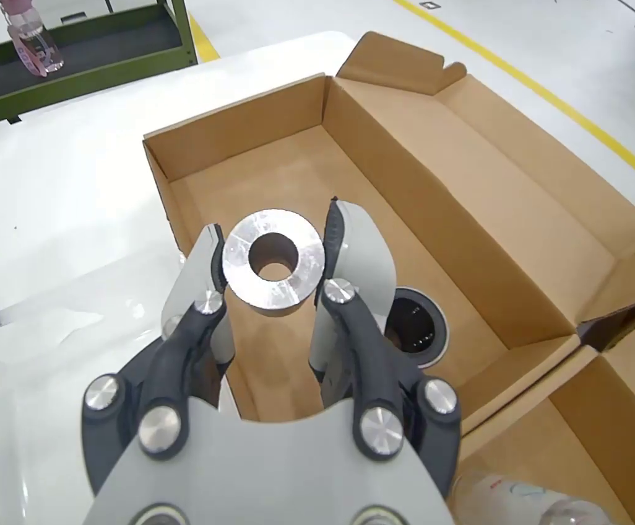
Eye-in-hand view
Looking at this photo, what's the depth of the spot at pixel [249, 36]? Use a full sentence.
From the viewpoint of this photo, the spot at pixel [249, 36] is 57.8 in away.
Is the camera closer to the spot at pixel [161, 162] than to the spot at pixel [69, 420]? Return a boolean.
false
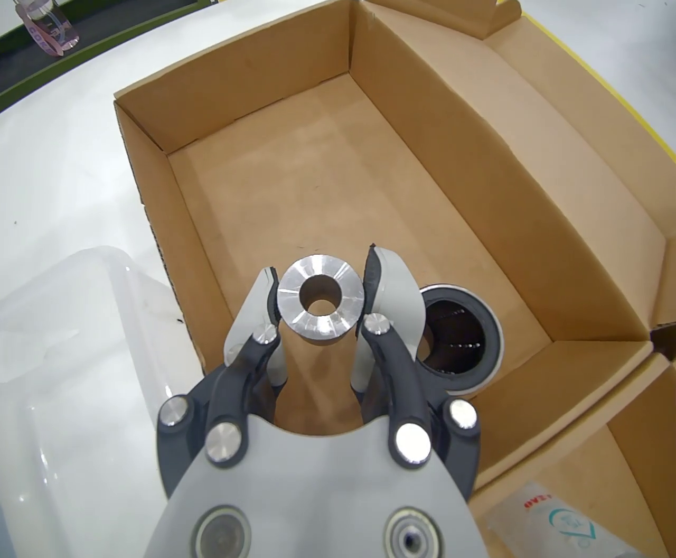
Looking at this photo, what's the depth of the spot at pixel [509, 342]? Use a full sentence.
From the viewpoint of this photo, the spot at pixel [509, 342] is 7.0 in away.
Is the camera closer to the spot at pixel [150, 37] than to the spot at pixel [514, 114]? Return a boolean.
false
